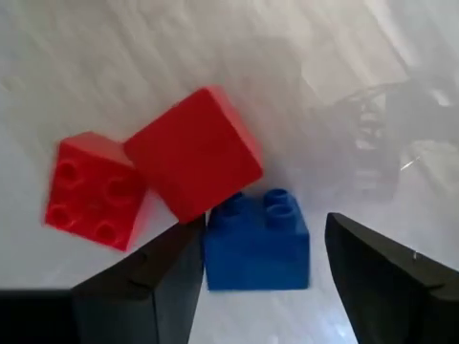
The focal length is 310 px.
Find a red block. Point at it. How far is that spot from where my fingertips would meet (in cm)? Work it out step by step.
Where the fingertips would meet: at (267, 223), depth ≈ 10.9 cm
Red block: at (194, 153), depth ≈ 8.8 cm
Ahead = object depth - fingertip depth = 8.8 - 10.9 = -2.1 cm
Right of the fingertips ≈ -2.3 cm
Down from the fingertips ≈ -2.3 cm
Total distance = sqrt(ahead^2 + right^2 + down^2) = sqrt((-2.1)^2 + (-2.3)^2 + (-2.3)^2) = 3.9 cm
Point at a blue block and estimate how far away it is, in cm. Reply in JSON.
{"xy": [257, 237], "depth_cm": 9.3}
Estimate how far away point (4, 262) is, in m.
0.14
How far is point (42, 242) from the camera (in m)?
0.14
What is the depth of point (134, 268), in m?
0.06
